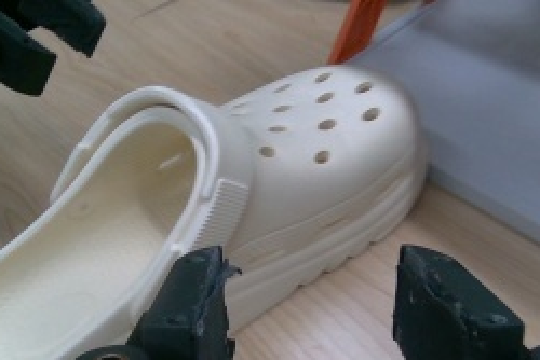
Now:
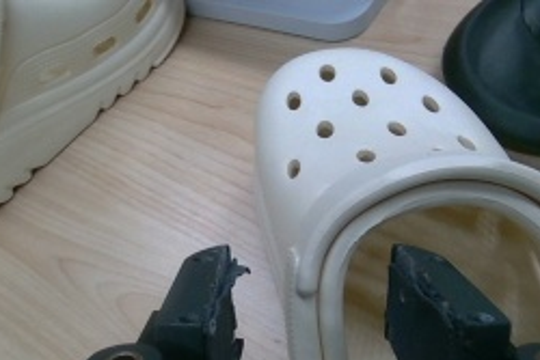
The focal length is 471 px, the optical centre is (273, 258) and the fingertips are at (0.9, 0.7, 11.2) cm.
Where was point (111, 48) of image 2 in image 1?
[336, 224]
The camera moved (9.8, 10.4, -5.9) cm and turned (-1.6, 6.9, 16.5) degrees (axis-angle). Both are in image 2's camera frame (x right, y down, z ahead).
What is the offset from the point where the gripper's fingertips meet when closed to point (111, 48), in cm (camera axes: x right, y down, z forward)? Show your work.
Match in image 1: (336, 224)
Lens distortion: small
Corrected for the turn = (336, 224) rotated by (1.6, -6.9, -16.5) degrees = (266, 203)
Parallax in x = 266 - 111 = 155 px
Pixels from centre = 266 - 273 = -7 px
Depth = (focal length * move right - pixels from centre * move ahead) / parallax = (471 * 9.8 - (-7) * (-5.9)) / 155 = (4615.8 - 41.3) / 155 = 4574.5 / 155 = 29.5 cm
Right of the camera ~ -10.2 cm
Down from the camera ~ -13.3 cm
From the fingertips = (right, down, depth) - fingertips = (-10.2, -13.3, 29.5) - (0.9, 0.7, 11.2) = (-11.1, -14.0, 18.3) cm
Between the fingers? no
